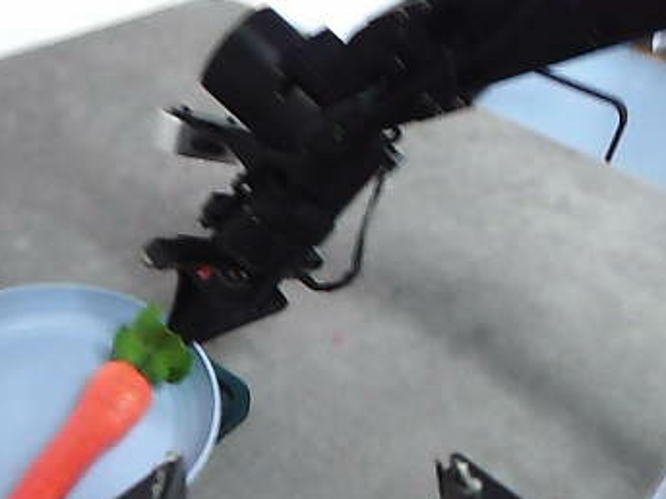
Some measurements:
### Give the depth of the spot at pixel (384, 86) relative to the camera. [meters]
I'd estimate 0.487 m.

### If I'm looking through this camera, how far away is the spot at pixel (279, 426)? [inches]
Roughly 24.1 in.

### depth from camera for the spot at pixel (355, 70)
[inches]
19.3 in, roughly.

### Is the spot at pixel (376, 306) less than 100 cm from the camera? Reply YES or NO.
YES

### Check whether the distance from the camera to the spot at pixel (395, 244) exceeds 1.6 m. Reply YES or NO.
NO

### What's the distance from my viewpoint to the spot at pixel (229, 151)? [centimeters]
The spot at pixel (229, 151) sits about 54.0 cm away.

